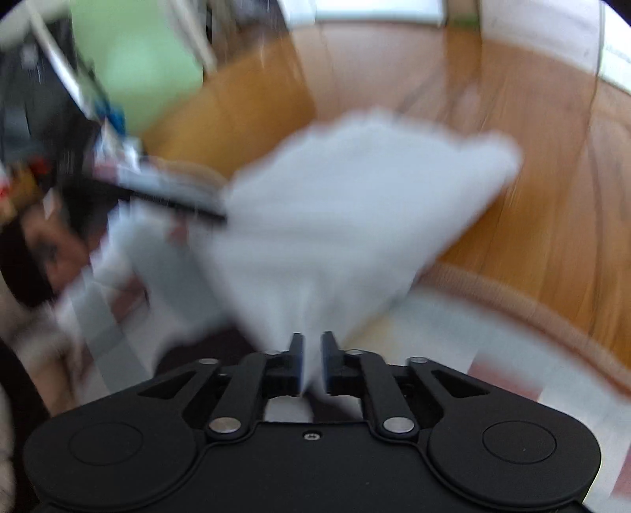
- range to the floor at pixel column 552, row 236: 23.3 centimetres.
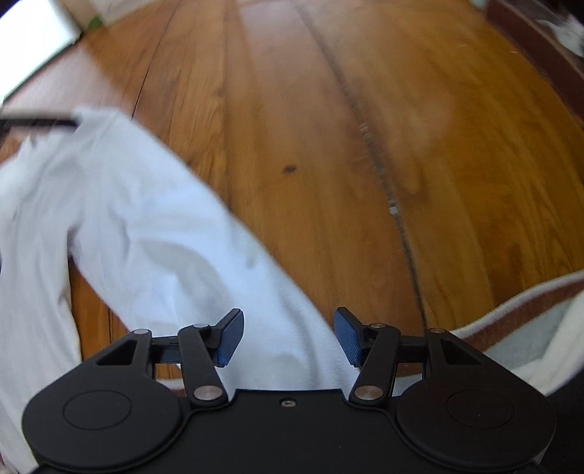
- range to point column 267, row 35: 29.9 centimetres.
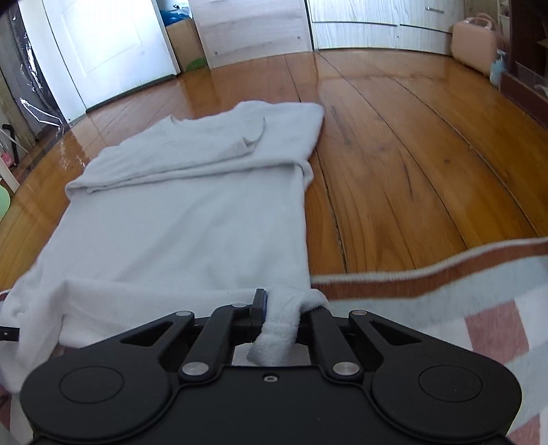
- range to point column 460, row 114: 36.3 centimetres.
